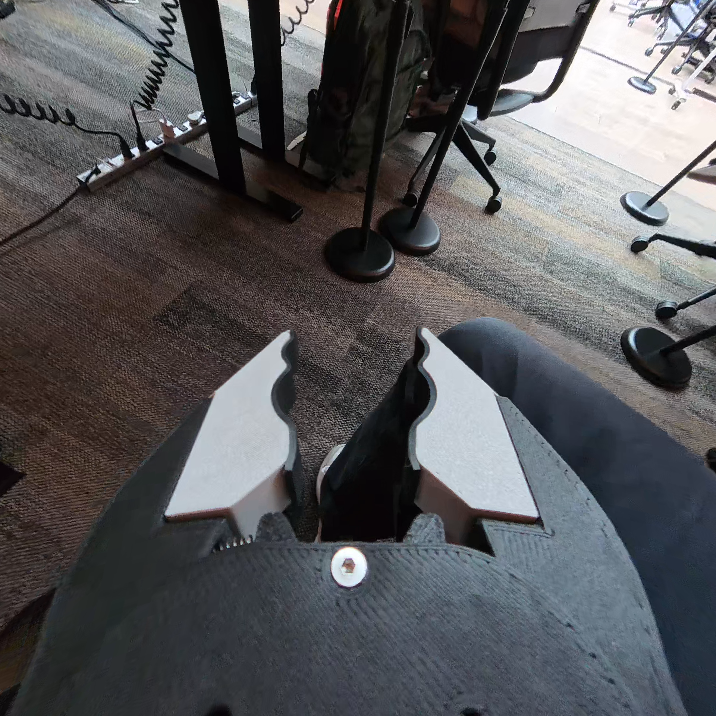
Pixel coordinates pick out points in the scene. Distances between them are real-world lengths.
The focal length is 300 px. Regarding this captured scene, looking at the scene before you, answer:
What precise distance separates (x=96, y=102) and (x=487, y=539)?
1909 millimetres

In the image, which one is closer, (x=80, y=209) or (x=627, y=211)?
(x=80, y=209)

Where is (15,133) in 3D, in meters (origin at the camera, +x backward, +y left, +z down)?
(-1.058, 1.207, -0.792)

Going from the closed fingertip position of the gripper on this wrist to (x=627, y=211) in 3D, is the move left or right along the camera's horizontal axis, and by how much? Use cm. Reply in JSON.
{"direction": "right", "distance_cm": 138.5}

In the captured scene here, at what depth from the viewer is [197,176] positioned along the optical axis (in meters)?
1.116

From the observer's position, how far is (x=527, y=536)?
0.058 metres

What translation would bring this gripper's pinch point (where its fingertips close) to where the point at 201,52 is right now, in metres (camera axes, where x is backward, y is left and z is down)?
(-0.632, 0.407, -0.784)

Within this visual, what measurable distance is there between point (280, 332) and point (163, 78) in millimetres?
1460

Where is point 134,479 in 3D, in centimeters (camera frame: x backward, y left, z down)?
(-6.9, 5.1, 2.8)

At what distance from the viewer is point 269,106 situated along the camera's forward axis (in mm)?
1085

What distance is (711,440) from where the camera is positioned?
3.153 ft

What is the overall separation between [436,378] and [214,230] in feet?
3.701

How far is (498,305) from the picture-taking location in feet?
3.530

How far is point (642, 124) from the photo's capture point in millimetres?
2151

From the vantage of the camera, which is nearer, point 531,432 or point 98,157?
point 531,432

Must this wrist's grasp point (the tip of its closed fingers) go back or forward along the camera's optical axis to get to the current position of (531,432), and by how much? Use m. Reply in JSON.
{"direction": "back", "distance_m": 0.073}

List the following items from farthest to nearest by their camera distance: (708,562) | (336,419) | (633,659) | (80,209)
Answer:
(80,209) > (336,419) > (708,562) > (633,659)

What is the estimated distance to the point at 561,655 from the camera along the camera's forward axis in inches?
1.61

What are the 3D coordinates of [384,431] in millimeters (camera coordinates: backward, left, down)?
(-299, -27, 73)

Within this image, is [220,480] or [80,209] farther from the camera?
[80,209]

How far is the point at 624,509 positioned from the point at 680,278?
176.6cm

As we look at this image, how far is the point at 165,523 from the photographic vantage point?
0.061 meters

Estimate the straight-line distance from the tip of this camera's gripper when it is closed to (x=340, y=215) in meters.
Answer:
1.137

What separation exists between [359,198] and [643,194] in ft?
5.221

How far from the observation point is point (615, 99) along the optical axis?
2.303m

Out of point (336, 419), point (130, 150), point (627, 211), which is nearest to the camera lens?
point (336, 419)

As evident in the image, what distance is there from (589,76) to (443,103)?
7.466ft
